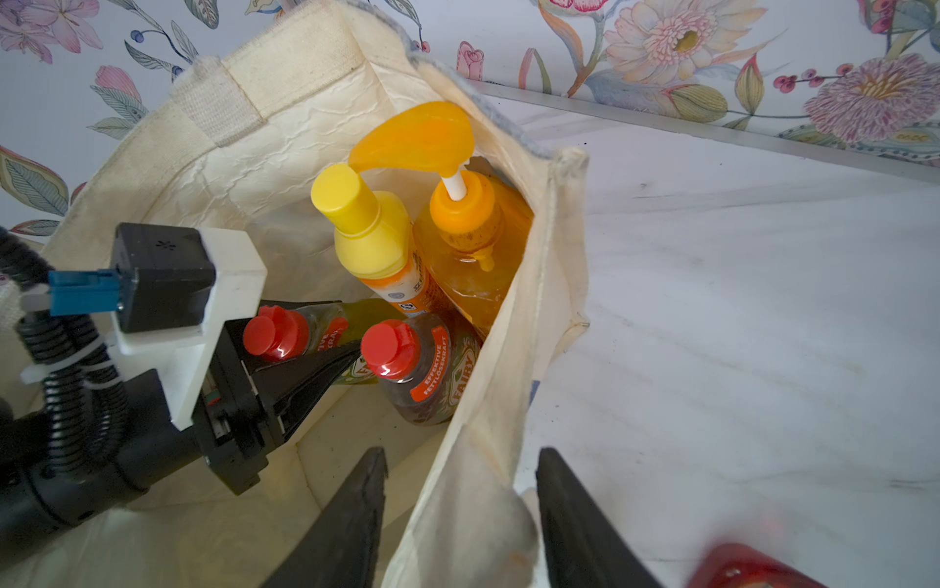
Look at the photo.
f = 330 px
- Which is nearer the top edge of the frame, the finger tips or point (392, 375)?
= point (392, 375)
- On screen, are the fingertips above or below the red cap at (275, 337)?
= below
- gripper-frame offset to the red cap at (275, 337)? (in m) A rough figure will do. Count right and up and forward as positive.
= (-0.11, -0.03, 0.10)
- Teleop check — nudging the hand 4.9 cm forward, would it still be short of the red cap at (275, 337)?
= yes
